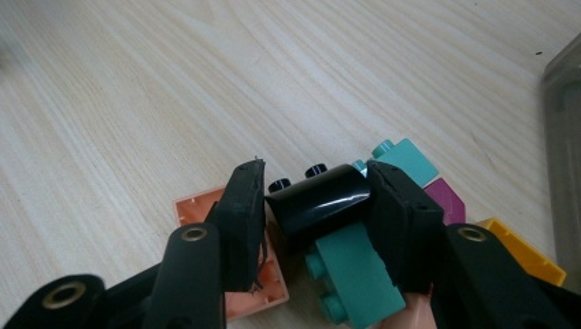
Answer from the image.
Prompt: What is the Euclidean distance between the glossy black rounded brick located at (319, 204) and the teal brick located at (356, 278) in cm? Use a full sentence.
Response: The teal brick located at (356, 278) lies at a distance from the glossy black rounded brick located at (319, 204) of about 3.2 centimeters.

Prompt: How wide is the glossy black rounded brick located at (319, 204) where the fingers would close on it in cm? Use a full sentence.
Response: The glossy black rounded brick located at (319, 204) is approximately 1.6 centimeters in width.

Prompt: What is the longest measurement of the glossy black rounded brick located at (319, 204) in cm? Use a full sentence.
Response: A ruler laid along the glossy black rounded brick located at (319, 204) would read about 2.7 centimeters.

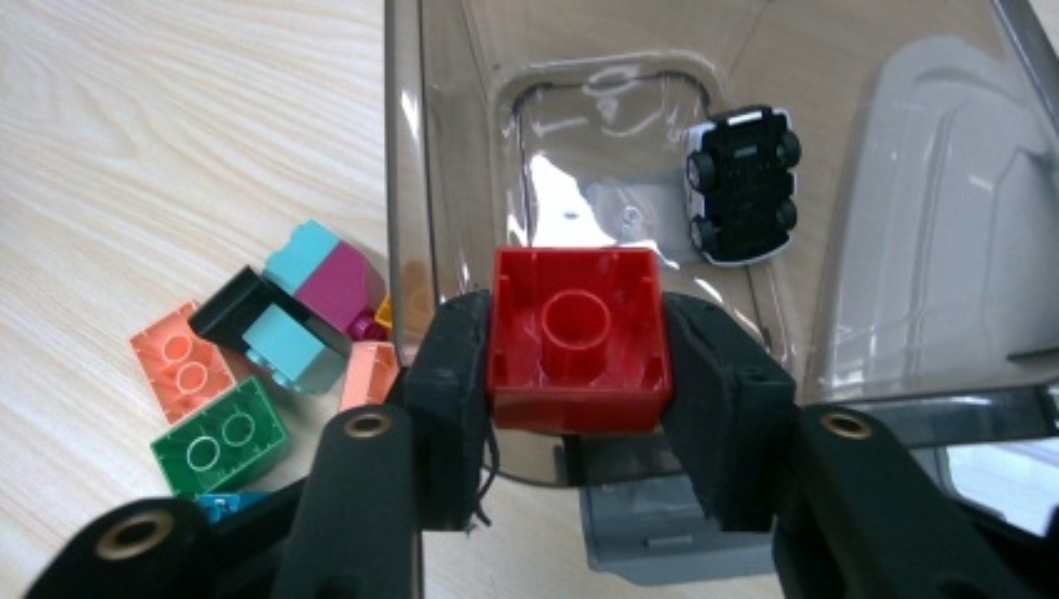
Prompt: What is the Euclidean distance between the small white-and-black toy car located at (745, 183) and the red square plastic building block located at (575, 338) in cm? Use a full sentence.
Response: The red square plastic building block lies at a distance from the small white-and-black toy car of about 15.4 centimeters.

Prompt: How wide is the small white-and-black toy car where the fingers would close on it in cm? Use a full sentence.
Response: The small white-and-black toy car is approximately 4.6 centimeters in width.

Prompt: What is the longest measurement of the small white-and-black toy car in cm? Use a full sentence.
Response: A ruler laid along the small white-and-black toy car would read about 6.5 centimeters.

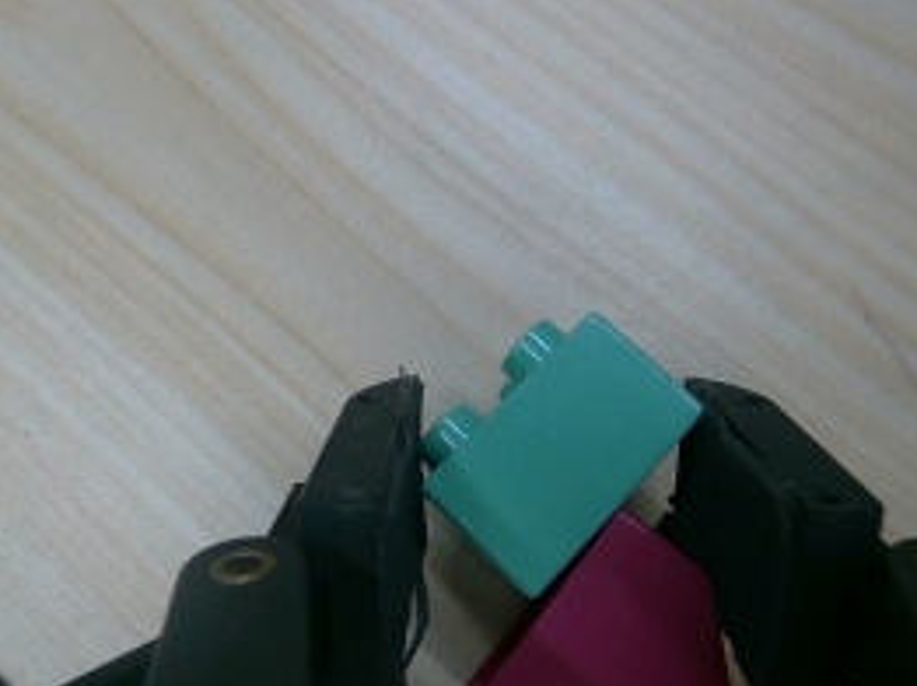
Prompt: What is the Euclidean distance between the studded teal plastic brick located at (558, 449) and the pale wood-grain table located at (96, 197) in cm? Use a full sentence.
Response: The pale wood-grain table lies at a distance from the studded teal plastic brick of about 10.0 centimeters.

Prompt: How wide is the studded teal plastic brick where the fingers would close on it in cm? Use a full sentence.
Response: The studded teal plastic brick is approximately 1.8 centimeters in width.

Prompt: What is the longest measurement of the studded teal plastic brick in cm? Use a full sentence.
Response: A ruler laid along the studded teal plastic brick would read about 2.9 centimeters.

